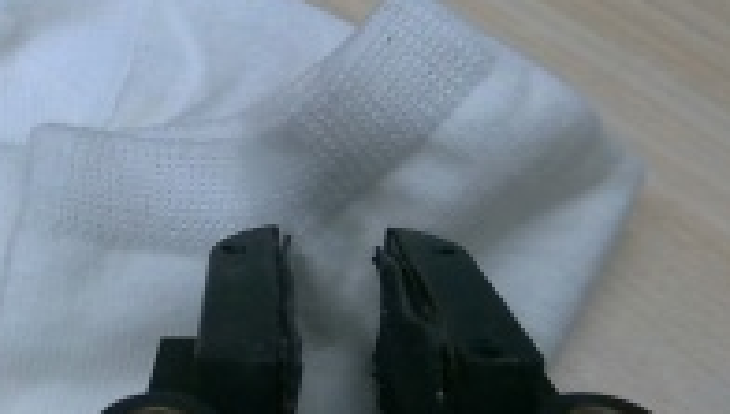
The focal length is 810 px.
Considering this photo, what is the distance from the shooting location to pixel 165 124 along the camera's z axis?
0.385ft

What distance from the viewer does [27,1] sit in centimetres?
14.1

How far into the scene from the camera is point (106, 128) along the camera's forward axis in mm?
122

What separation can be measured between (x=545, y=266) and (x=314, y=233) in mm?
28

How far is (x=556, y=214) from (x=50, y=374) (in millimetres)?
65

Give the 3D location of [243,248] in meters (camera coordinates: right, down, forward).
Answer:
(-0.014, 0.005, 0.090)

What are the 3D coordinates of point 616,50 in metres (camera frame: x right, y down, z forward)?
(0.042, -0.027, 0.147)

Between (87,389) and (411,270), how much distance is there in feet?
0.14

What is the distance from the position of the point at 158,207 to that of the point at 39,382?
0.03 metres

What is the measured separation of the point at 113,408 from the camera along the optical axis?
6.5cm

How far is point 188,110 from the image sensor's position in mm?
123

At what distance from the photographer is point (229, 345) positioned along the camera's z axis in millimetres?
72

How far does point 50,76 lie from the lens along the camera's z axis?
135mm

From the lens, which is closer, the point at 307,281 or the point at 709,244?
the point at 307,281

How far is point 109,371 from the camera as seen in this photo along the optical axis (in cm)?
9.5

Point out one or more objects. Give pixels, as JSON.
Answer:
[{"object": "sock", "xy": [255, 154]}]

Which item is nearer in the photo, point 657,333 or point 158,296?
point 158,296

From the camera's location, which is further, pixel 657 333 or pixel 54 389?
pixel 657 333
